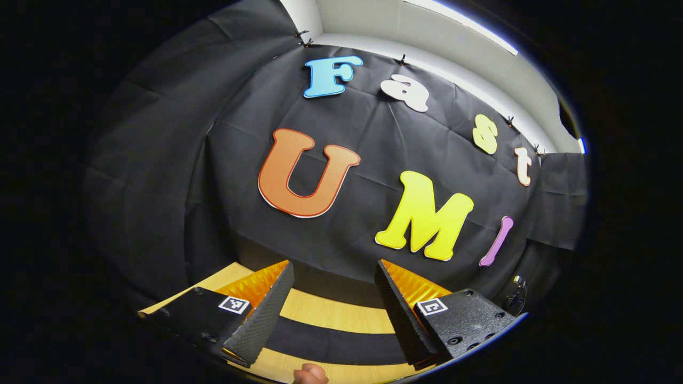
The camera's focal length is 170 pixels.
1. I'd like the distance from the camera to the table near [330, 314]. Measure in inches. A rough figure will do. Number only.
18
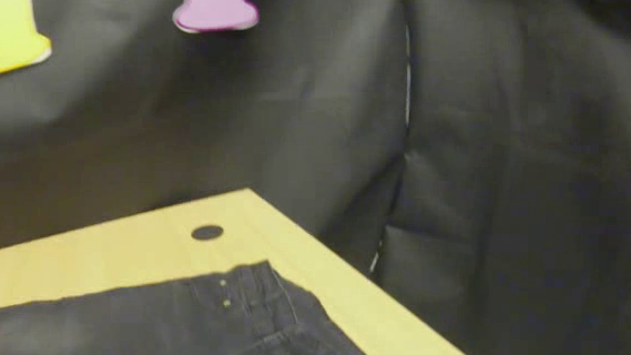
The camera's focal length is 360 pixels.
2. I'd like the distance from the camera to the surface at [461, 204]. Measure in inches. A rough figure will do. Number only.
35
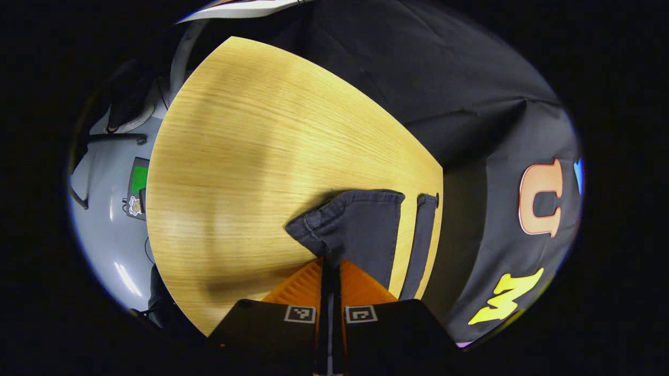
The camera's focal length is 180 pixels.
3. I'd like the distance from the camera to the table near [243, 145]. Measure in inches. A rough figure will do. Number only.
4
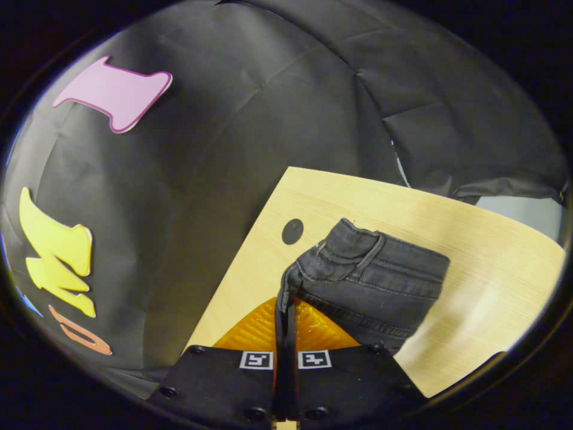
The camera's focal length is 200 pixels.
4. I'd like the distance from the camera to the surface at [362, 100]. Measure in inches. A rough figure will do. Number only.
18
